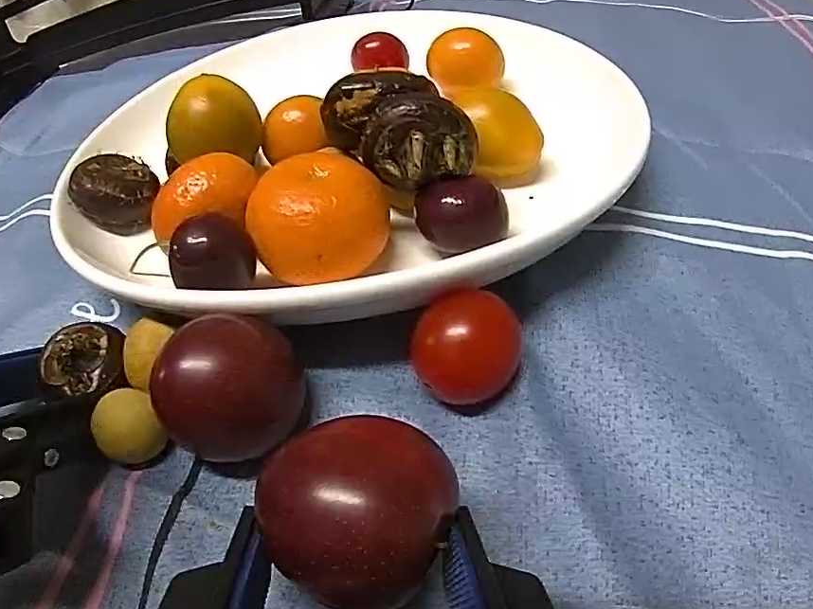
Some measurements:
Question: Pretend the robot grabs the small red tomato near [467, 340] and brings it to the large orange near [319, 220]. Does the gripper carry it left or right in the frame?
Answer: left

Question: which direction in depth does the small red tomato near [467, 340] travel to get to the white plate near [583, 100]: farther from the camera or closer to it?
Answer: farther

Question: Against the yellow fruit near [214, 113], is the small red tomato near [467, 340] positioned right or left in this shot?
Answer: right

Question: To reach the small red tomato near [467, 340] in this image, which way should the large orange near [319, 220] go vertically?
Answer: down

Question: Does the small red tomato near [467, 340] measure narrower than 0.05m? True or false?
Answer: true

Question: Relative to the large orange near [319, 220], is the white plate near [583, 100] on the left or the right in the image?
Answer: right

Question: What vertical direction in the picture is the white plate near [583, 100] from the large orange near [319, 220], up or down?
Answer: up

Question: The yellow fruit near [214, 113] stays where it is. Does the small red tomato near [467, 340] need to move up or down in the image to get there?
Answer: up

